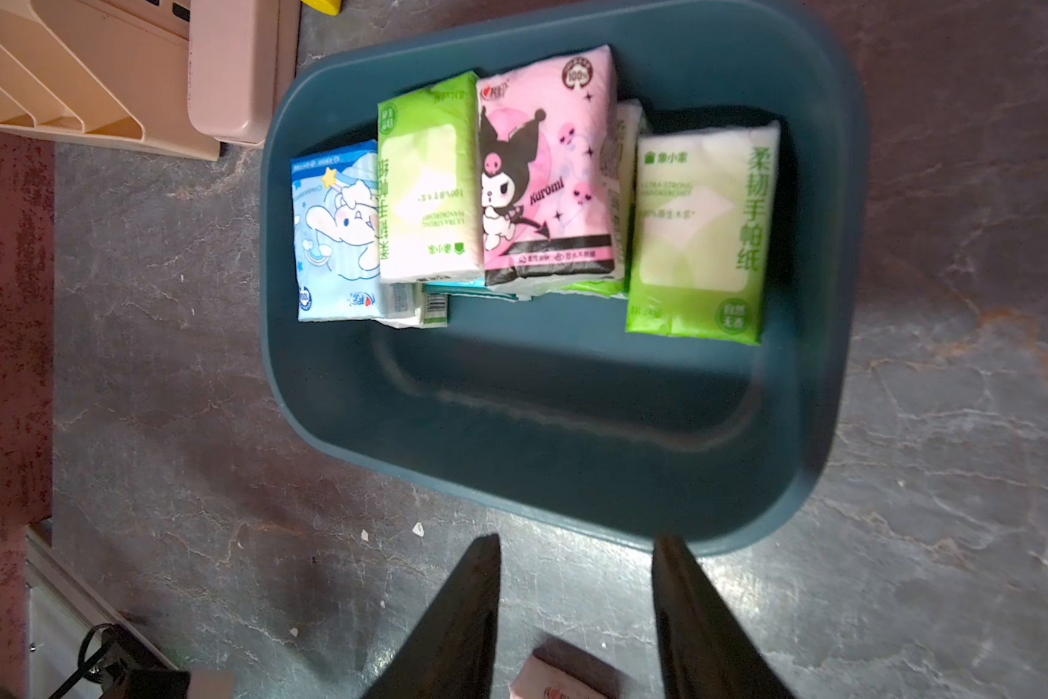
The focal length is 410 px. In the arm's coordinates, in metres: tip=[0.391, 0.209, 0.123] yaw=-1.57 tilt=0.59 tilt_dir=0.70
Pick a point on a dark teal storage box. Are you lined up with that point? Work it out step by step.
Dark teal storage box: at (620, 435)
Going straight down, the gripper lands at: (657, 443)
Gap right in the image ≈ -0.019 m
Gap up in the image ≈ 0.000 m
Image right, in the arm's axes = (cos(yaw), sin(yaw)) = (cos(-1.57), sin(-1.57)) = (0.001, -1.000)
Image up, in the arm's axes = (-sin(yaw), cos(yaw)) = (1.000, 0.001)
Move = gap right · image right + gap up · image up = -0.019 · (0.001, -1.000) + 0.000 · (1.000, 0.001) = (0.000, 0.019) m
Goal = tip + move = (0.391, 0.209) + (0.000, 0.019) = (0.391, 0.228) m
Distance to move = √(0.000² + 0.019²) = 0.019 m
Lined up (within 0.02 m)? 0.019 < 0.02, so yes
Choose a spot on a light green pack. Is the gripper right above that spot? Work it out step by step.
Light green pack: at (704, 171)
Going straight down, the gripper lands at: (657, 443)
Gap right in the image ≈ 0.021 m
Gap up in the image ≈ 0.103 m
Image right, in the arm's axes = (cos(yaw), sin(yaw)) = (cos(-1.57), sin(-1.57)) = (0.001, -1.000)
Image up, in the arm's axes = (-sin(yaw), cos(yaw)) = (1.000, 0.001)
Move = gap right · image right + gap up · image up = 0.021 · (0.001, -1.000) + 0.103 · (1.000, 0.001) = (0.103, -0.021) m
Goal = tip + move = (0.391, 0.209) + (0.103, -0.021) = (0.494, 0.188) m
Distance to move = √(0.103² + (-0.021)²) = 0.105 m
Lined up (within 0.02 m)? 0.105 ≥ 0.02, so no
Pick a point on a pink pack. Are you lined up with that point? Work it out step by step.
Pink pack: at (543, 106)
Going straight down, the gripper lands at: (657, 443)
Gap right in the image ≈ -0.031 m
Gap up in the image ≈ 0.123 m
Image right, in the arm's axes = (cos(yaw), sin(yaw)) = (cos(-1.57), sin(-1.57)) = (0.001, -1.000)
Image up, in the arm's axes = (-sin(yaw), cos(yaw)) = (1.000, 0.001)
Move = gap right · image right + gap up · image up = -0.031 · (0.001, -1.000) + 0.123 · (1.000, 0.001) = (0.123, 0.031) m
Goal = tip + move = (0.391, 0.209) + (0.123, 0.031) = (0.514, 0.240) m
Distance to move = √(0.123² + 0.031²) = 0.127 m
Lined up (within 0.02 m)? 0.127 ≥ 0.02, so no
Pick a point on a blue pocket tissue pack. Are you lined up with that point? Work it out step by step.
Blue pocket tissue pack: at (334, 179)
Going straight down, the gripper lands at: (657, 443)
Gap right in the image ≈ -0.136 m
Gap up in the image ≈ 0.111 m
Image right, in the arm's axes = (cos(yaw), sin(yaw)) = (cos(-1.57), sin(-1.57)) = (0.001, -1.000)
Image up, in the arm's axes = (-sin(yaw), cos(yaw)) = (1.000, 0.001)
Move = gap right · image right + gap up · image up = -0.136 · (0.001, -1.000) + 0.111 · (1.000, 0.001) = (0.111, 0.136) m
Goal = tip + move = (0.391, 0.209) + (0.111, 0.136) = (0.502, 0.345) m
Distance to move = √(0.111² + 0.136²) = 0.176 m
Lined up (within 0.02 m)? 0.176 ≥ 0.02, so no
